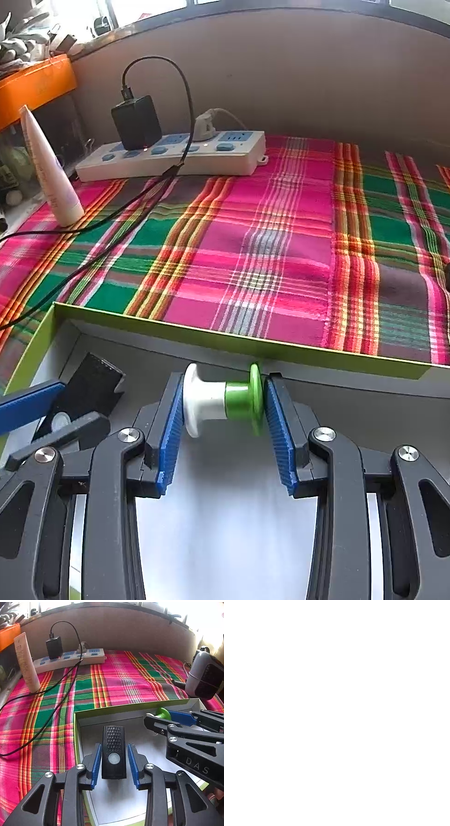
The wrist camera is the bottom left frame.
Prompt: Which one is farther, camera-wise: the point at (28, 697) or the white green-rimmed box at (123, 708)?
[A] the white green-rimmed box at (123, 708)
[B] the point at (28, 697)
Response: B

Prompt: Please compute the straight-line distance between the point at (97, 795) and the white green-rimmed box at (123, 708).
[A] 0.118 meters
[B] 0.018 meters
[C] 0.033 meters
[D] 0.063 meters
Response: A

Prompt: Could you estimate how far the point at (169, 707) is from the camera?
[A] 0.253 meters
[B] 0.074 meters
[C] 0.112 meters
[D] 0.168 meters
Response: D

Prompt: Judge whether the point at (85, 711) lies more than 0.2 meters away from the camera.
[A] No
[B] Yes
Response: A

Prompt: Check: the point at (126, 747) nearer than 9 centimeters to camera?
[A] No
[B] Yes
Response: A

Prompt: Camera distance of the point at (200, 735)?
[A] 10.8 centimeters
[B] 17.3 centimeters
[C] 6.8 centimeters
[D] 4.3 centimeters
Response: C

